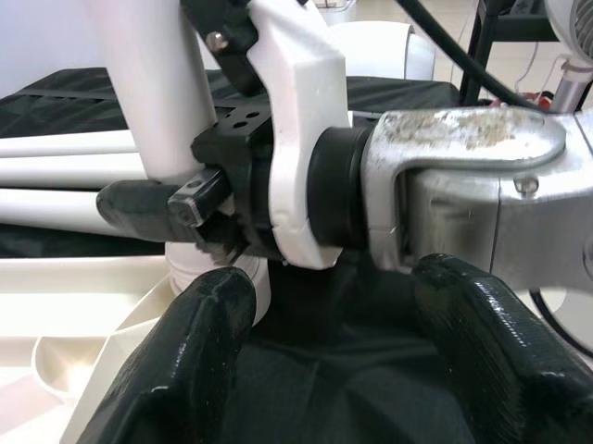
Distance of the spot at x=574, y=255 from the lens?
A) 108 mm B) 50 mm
A) 108 mm
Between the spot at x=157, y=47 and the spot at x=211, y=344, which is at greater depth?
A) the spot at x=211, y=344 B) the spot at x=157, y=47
B) the spot at x=157, y=47
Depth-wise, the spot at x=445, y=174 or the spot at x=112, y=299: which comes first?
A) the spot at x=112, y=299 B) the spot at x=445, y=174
B) the spot at x=445, y=174
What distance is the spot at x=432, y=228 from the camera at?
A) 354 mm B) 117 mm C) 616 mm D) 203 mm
B) 117 mm
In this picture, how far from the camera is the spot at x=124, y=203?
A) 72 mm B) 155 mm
B) 155 mm
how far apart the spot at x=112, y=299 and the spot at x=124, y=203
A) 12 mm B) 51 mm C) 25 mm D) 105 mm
D) 105 mm
